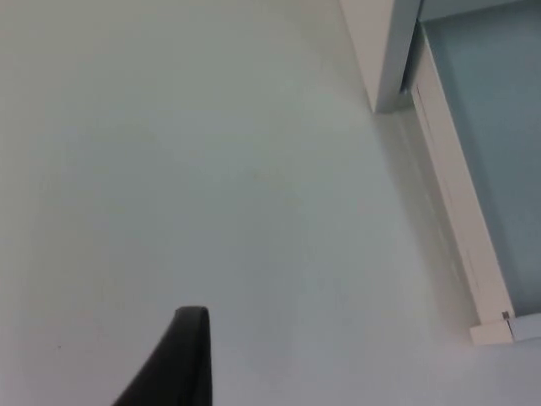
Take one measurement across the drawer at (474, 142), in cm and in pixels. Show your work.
True span ≈ 19.6 cm
Edges: (474, 12), (474, 340)
Span in pixels = 340 - 12 = 328 px
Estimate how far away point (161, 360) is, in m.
0.095
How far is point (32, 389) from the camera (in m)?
0.402
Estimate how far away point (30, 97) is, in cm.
50.0
